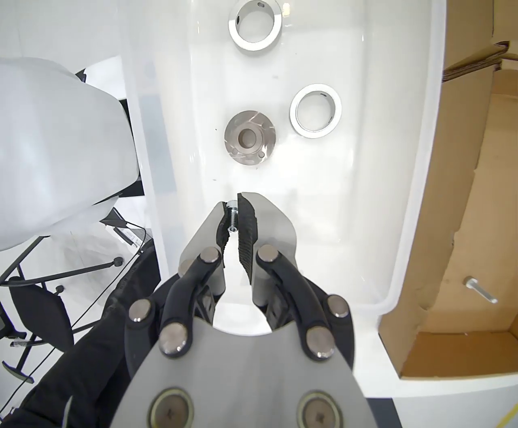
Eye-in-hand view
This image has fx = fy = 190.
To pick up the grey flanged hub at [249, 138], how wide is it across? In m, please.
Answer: 0.053 m
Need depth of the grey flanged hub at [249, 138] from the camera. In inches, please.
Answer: 7.6 in
